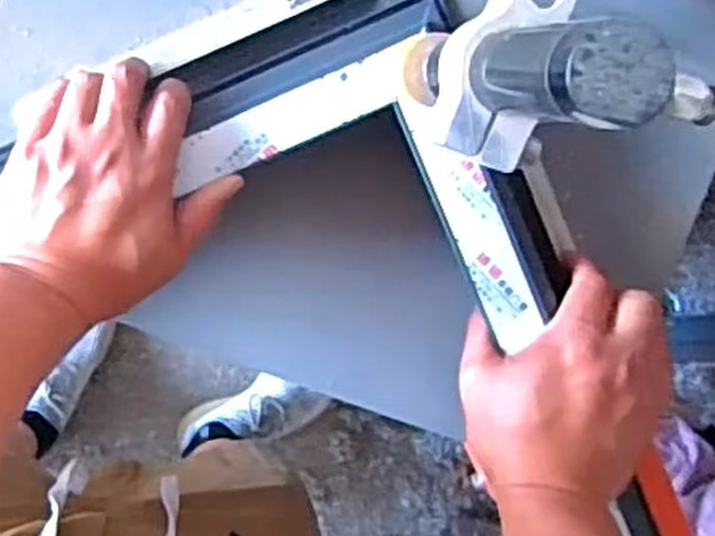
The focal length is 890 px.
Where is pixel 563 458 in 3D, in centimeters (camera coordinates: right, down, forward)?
(11.6, 10.7, 55.4)

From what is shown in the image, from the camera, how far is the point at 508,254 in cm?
57.3

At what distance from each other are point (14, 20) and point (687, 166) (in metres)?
0.469

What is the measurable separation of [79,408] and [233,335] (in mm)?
829

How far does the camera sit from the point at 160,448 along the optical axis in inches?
56.17

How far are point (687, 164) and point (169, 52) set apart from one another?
0.366 m

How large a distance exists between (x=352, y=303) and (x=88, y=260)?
21.4cm

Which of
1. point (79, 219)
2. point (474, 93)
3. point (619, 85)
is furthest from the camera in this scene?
point (79, 219)

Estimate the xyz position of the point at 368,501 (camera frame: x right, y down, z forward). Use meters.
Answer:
(0.010, 0.378, 1.536)

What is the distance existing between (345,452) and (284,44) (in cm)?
105.0

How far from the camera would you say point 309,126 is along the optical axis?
1.740ft

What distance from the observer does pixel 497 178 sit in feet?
1.844

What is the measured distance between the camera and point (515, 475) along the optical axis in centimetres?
56.1

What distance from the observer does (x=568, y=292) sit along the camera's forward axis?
0.590 m

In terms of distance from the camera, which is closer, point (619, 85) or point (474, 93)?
point (619, 85)

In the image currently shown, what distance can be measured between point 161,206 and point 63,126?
0.071 metres

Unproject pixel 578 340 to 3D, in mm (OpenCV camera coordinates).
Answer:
(129, 41, 565)

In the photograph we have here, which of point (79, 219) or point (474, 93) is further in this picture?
point (79, 219)

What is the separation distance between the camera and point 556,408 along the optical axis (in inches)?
21.83

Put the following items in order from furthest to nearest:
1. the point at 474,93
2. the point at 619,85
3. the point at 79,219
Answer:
the point at 79,219, the point at 474,93, the point at 619,85

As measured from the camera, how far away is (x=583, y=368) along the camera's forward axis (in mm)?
558

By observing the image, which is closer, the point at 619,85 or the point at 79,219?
the point at 619,85

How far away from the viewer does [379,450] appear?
5.011 ft
